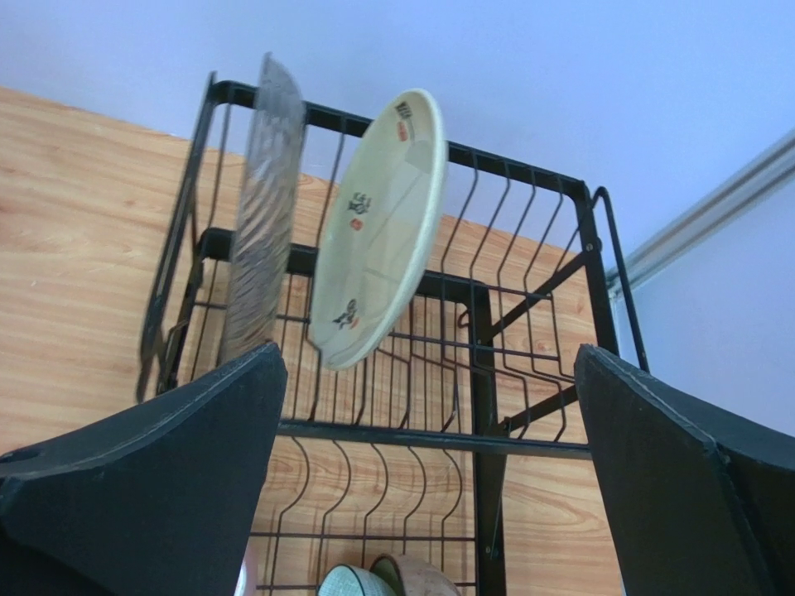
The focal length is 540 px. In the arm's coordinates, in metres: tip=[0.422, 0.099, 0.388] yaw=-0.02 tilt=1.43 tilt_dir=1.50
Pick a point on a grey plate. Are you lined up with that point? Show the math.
Grey plate: pixel (264, 211)
Spot straight below the gripper: (282, 526)
Gap right in the image ≈ -0.052 m
Gap up in the image ≈ 0.069 m
Image right, in the arm's axes = (cos(yaw), sin(yaw)) = (cos(-0.02), sin(-0.02)) = (1.000, -0.020)
Image up, in the arm's axes = (-sin(yaw), cos(yaw)) = (0.020, 1.000)
Move = gap right × image right + gap up × image up = -0.052 × (1.000, -0.020) + 0.069 × (0.020, 1.000) = (-0.051, 0.070) m
New position = tip + move = (0.422, 0.099) + (-0.051, 0.070) = (0.371, 0.169) m
Length of the move = √((-0.051)² + 0.070²) = 0.087 m
Lined up (within 0.02 m)? 0.087 ≥ 0.02, so no
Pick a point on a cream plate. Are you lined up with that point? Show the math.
Cream plate: pixel (380, 230)
Spot straight below the gripper: (282, 526)
Gap right in the image ≈ 0.006 m
Gap up in the image ≈ 0.116 m
Image right, in the arm's axes = (cos(yaw), sin(yaw)) = (cos(-0.02), sin(-0.02)) = (1.000, -0.020)
Image up, in the arm's axes = (-sin(yaw), cos(yaw)) = (0.020, 1.000)
Move = gap right × image right + gap up × image up = 0.006 × (1.000, -0.020) + 0.116 × (0.020, 1.000) = (0.008, 0.116) m
New position = tip + move = (0.422, 0.099) + (0.008, 0.116) = (0.430, 0.215) m
Length of the move = √(0.008² + 0.116²) = 0.116 m
Lined up (within 0.02 m)? 0.116 ≥ 0.02, so no
